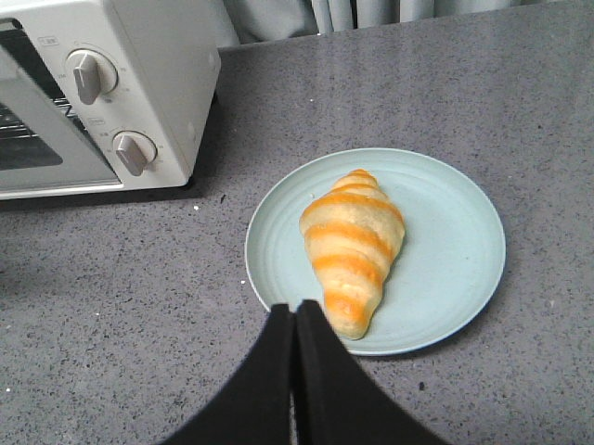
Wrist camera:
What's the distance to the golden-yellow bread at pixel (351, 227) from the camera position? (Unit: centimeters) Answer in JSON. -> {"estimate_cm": 33.7}
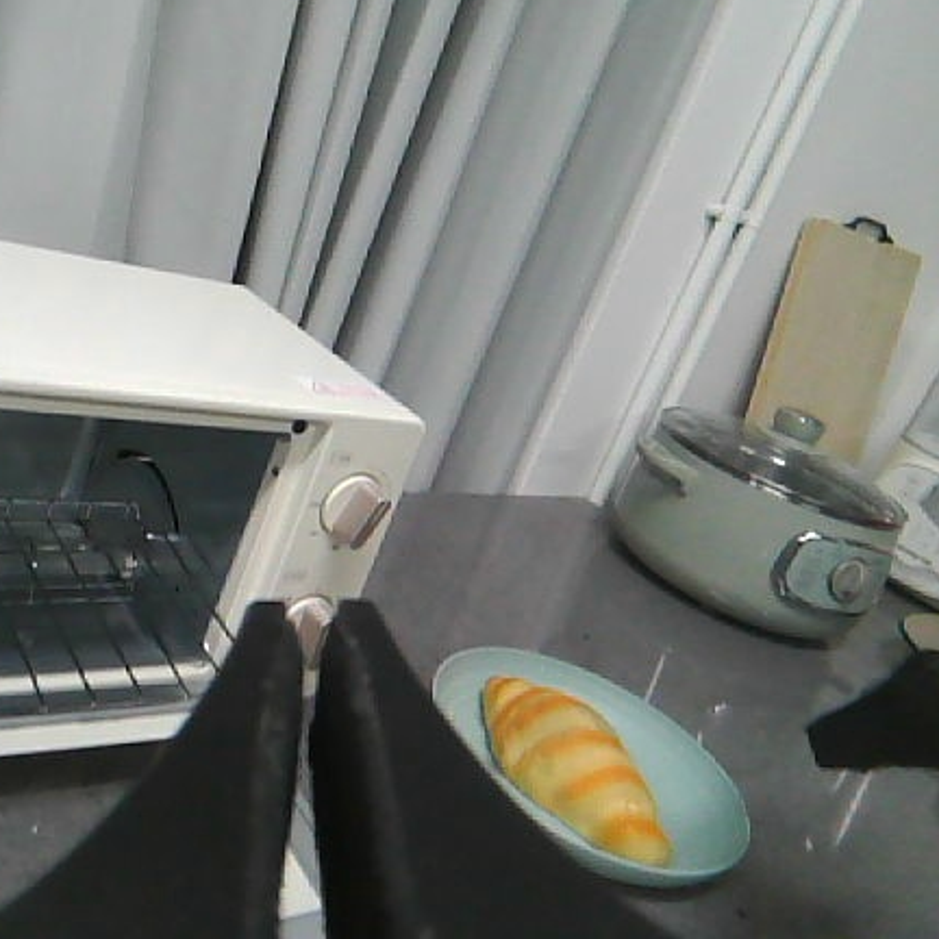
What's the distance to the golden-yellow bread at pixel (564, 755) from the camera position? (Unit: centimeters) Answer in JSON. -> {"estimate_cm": 63.0}
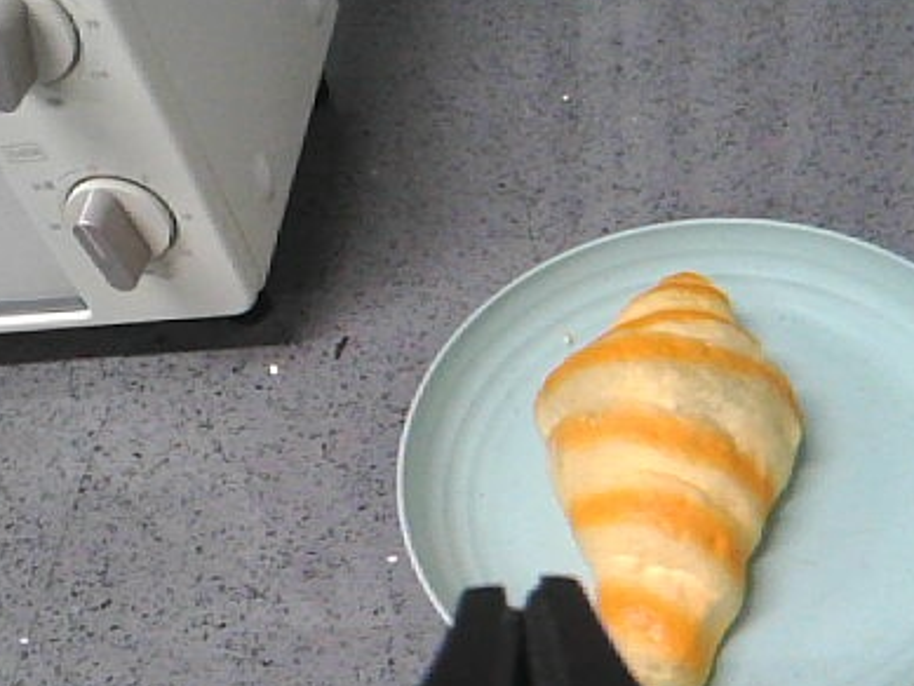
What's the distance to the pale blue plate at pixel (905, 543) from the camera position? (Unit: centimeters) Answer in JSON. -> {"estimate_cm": 34.8}
